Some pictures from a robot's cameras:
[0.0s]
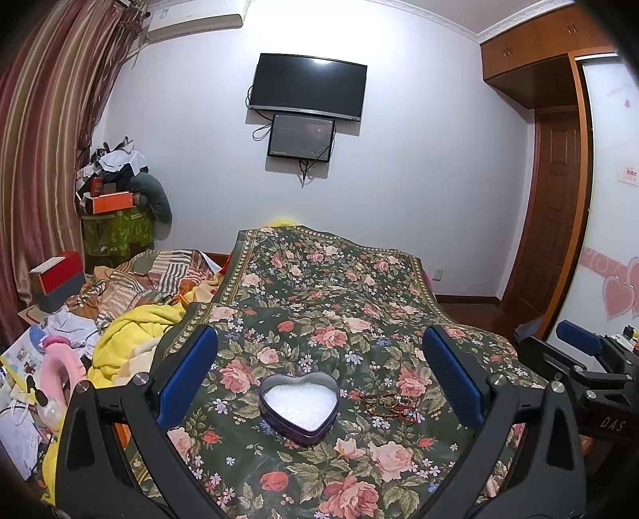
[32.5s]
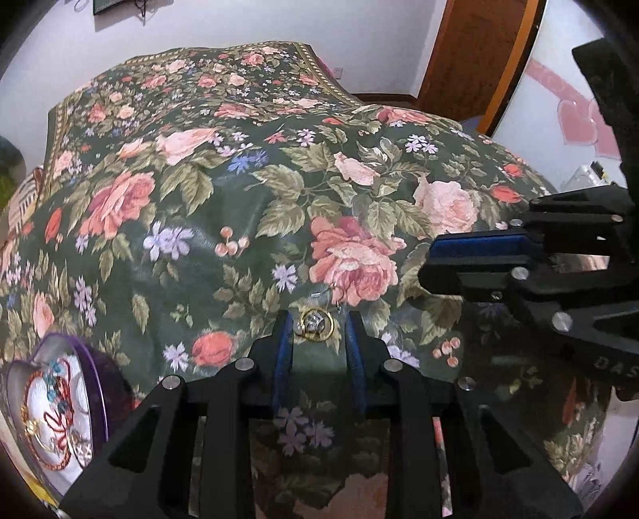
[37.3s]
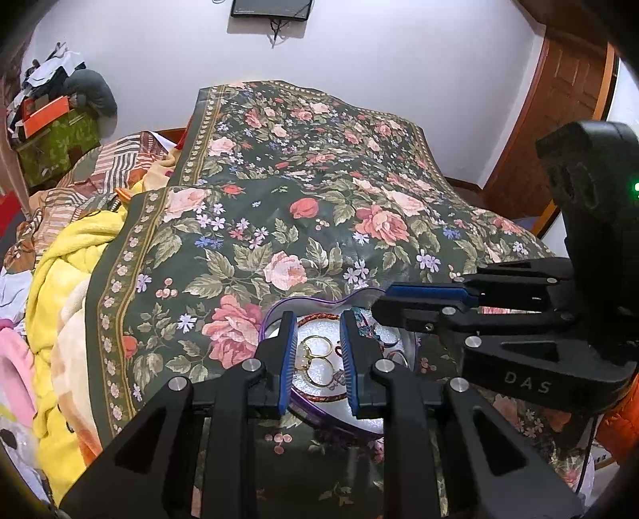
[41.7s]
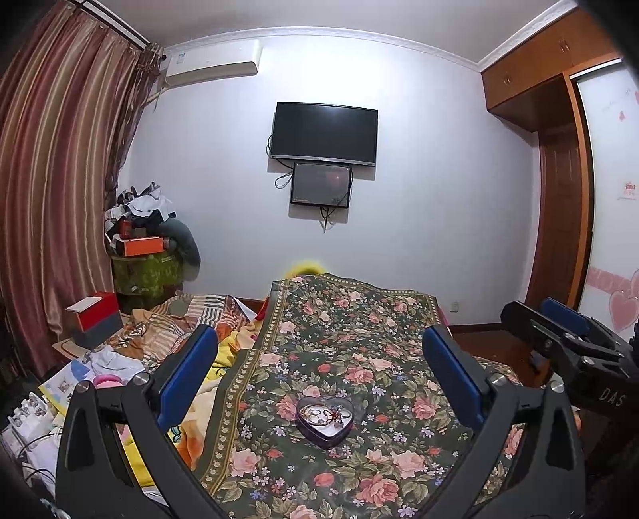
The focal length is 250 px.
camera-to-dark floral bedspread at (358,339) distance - 0.70 metres.
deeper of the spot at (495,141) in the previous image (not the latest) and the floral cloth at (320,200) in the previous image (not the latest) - The spot at (495,141) in the previous image (not the latest).
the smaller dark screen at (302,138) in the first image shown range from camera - 1.42 metres.
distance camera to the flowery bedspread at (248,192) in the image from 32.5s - 0.14 metres.
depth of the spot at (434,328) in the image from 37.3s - 0.11 metres.
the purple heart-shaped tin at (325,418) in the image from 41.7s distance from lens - 0.35 metres.
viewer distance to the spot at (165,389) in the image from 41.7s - 0.06 metres.
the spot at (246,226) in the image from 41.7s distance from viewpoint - 1.74 metres.
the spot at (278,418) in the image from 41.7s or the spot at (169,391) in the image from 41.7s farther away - The spot at (278,418) in the image from 41.7s.
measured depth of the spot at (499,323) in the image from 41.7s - 1.91 metres.
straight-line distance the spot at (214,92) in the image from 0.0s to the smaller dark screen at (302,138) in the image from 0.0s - 0.75 metres.
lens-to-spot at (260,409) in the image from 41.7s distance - 0.37 metres.
